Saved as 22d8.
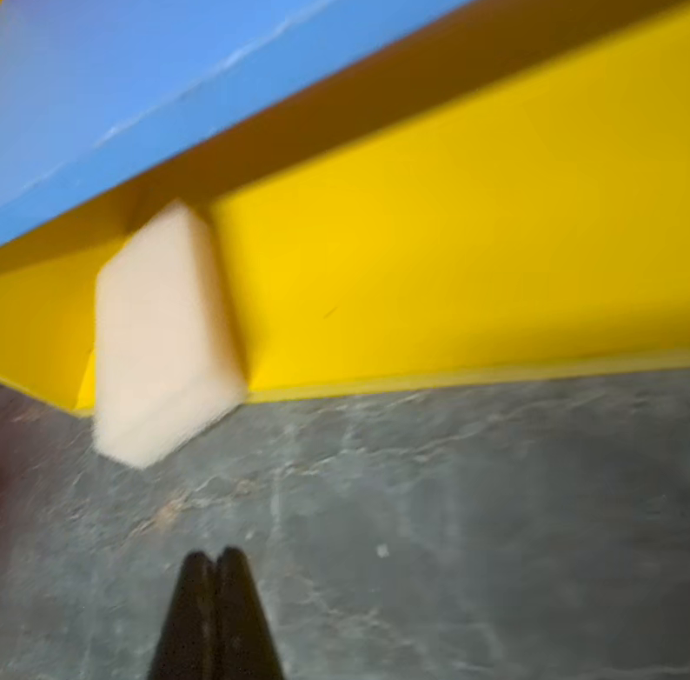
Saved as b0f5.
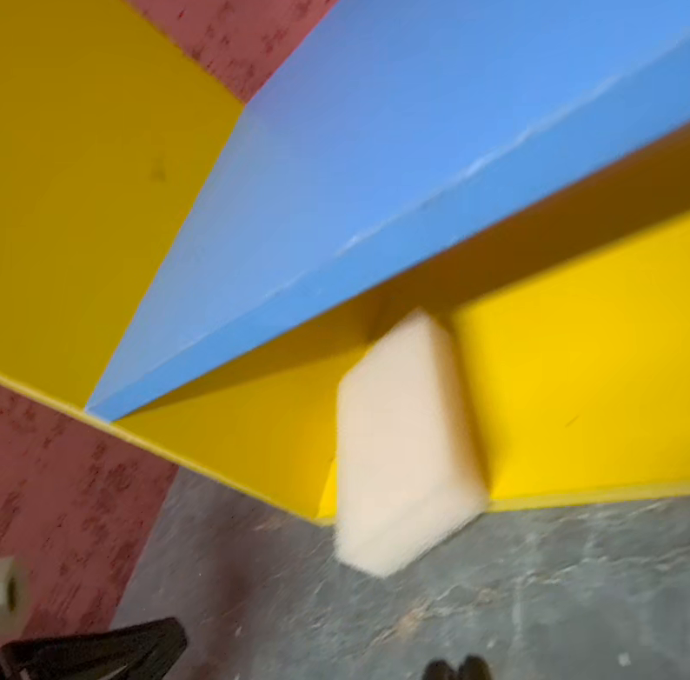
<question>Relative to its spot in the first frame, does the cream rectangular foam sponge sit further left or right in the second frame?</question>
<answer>right</answer>
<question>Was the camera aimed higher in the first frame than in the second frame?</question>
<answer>no</answer>
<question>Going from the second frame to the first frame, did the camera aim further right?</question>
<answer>yes</answer>
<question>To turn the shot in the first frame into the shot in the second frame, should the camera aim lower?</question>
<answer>no</answer>
